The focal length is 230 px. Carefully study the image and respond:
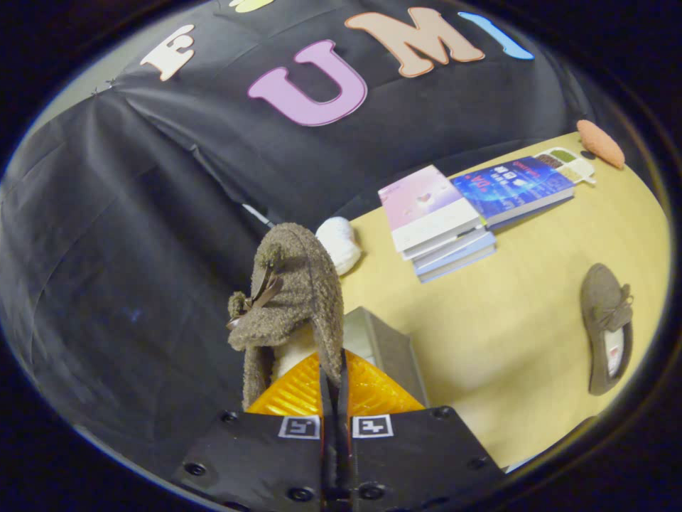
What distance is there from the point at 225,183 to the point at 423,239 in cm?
72.0

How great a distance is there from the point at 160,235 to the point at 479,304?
76.8 cm

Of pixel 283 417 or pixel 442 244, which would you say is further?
pixel 442 244

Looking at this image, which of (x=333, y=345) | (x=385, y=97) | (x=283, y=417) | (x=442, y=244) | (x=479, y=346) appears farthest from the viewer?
(x=385, y=97)

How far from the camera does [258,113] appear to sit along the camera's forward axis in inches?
22.74

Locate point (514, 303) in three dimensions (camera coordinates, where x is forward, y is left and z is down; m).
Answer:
(0.300, -0.289, 0.086)

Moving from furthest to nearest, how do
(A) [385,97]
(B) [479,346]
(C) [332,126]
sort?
(C) [332,126], (A) [385,97], (B) [479,346]

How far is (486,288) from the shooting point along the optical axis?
13.84 inches

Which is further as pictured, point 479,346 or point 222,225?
point 222,225

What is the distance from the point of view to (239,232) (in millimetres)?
742

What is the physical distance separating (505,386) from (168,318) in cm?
71.9

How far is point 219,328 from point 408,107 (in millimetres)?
929

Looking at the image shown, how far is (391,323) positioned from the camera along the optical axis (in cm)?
42.7

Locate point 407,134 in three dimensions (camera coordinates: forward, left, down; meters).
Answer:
(0.629, -0.212, -0.446)

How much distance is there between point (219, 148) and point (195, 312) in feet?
2.043

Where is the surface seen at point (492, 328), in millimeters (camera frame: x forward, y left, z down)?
(300, -245, 129)

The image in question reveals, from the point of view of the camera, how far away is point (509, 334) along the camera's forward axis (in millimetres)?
273

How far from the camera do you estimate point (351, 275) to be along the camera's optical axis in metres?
0.591

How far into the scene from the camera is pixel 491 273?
0.363m

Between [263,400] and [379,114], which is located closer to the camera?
[263,400]

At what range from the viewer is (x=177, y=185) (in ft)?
1.937

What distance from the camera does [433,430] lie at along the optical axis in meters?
0.051

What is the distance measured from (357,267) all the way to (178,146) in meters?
0.797
